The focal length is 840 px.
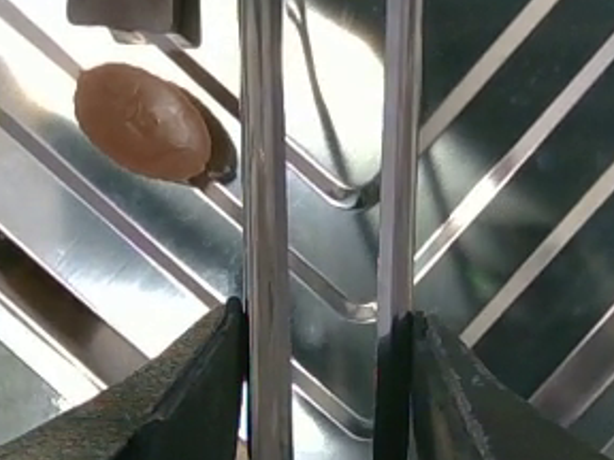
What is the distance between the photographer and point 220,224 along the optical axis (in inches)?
8.92

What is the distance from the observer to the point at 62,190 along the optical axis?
0.756 feet

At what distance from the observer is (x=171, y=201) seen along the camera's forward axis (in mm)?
228

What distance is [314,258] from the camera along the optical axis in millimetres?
225

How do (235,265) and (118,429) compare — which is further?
(235,265)

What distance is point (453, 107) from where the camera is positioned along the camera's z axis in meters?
0.218

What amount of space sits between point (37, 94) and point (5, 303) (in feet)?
0.185

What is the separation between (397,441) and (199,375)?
0.049 metres

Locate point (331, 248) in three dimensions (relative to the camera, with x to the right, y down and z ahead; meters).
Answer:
(0.007, 0.005, 0.224)

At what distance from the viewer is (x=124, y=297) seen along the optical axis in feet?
0.757

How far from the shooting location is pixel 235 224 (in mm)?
226

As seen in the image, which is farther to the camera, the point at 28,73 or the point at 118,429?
the point at 28,73

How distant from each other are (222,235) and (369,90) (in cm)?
5.5

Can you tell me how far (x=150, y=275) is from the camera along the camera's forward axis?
0.230 metres

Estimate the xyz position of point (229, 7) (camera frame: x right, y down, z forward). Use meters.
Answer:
(-0.020, -0.059, 0.222)

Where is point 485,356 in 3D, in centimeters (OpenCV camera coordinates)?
(4.8, 3.4, 22.1)

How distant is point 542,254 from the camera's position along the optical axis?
0.218 metres

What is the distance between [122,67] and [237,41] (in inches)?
1.28

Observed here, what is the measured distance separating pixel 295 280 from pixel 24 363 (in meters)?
0.075
